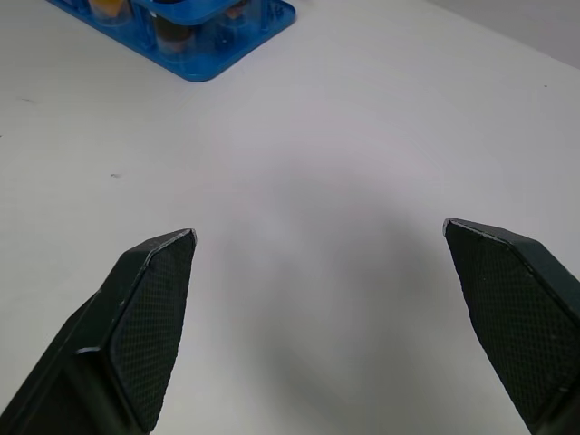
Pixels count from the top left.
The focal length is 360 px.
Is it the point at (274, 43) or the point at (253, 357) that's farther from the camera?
point at (274, 43)
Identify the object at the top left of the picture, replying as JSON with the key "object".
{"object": "blue plastic rack"}
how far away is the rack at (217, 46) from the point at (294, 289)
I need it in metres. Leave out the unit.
0.208
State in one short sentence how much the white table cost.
The photo can't show what the table cost.
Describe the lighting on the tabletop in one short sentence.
The light is soft, with a blurry grey shadow in the middle of the tabletop.
